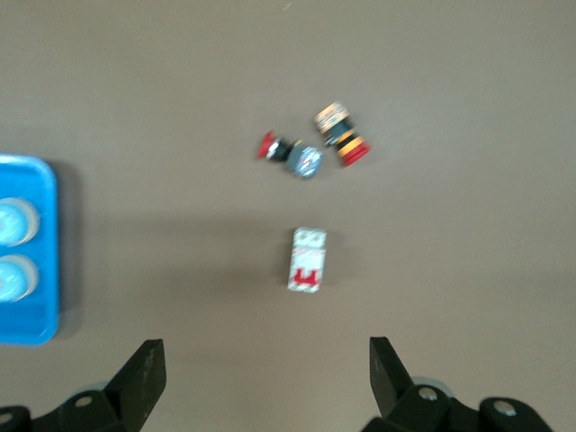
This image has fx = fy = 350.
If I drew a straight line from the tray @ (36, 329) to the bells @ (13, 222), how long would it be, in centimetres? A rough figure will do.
16 cm
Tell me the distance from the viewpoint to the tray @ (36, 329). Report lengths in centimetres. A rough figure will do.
49 cm
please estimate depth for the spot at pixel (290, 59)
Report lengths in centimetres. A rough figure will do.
45 cm
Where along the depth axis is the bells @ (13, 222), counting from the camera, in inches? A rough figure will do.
18 in
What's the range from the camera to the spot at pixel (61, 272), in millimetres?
503 mm
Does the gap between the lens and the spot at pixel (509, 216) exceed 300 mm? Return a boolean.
true
